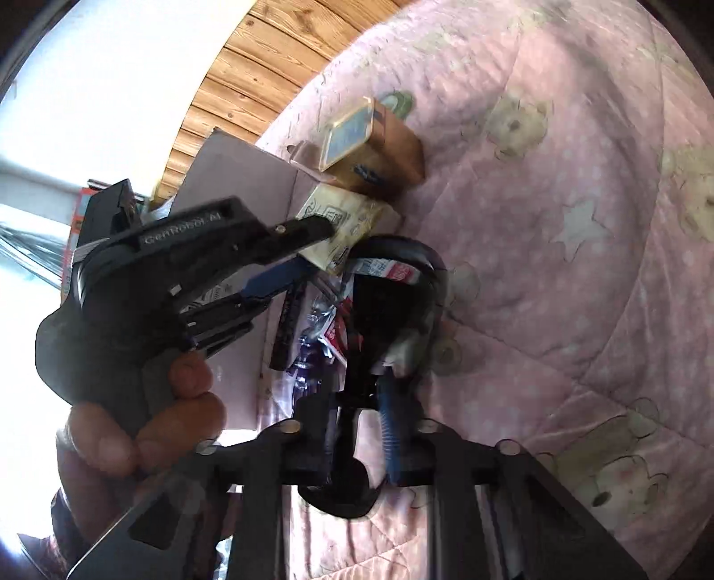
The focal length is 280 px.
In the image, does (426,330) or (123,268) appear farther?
(426,330)

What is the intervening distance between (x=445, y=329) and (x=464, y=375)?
2.4cm

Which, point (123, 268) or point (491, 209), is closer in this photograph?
point (123, 268)

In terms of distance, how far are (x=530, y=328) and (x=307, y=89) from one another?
1.813 ft

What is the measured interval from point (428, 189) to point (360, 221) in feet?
0.152

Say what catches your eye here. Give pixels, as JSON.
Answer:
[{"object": "glasses", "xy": [392, 304]}]

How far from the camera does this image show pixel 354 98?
0.258 metres

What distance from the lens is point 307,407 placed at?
0.307 feet

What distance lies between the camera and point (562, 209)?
8.6 centimetres

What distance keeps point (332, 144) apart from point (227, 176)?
14.2 cm

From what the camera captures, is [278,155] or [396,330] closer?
[396,330]

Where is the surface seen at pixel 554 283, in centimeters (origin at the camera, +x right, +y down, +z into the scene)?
(7.6, -0.7, 8.6)

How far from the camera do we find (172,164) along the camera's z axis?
0.611 metres

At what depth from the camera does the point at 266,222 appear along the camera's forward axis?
10.63 inches

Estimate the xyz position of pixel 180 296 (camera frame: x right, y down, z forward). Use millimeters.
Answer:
(-83, -3, 111)

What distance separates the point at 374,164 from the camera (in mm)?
147

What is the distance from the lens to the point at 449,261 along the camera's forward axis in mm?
133

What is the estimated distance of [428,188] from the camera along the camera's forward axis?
15.3cm
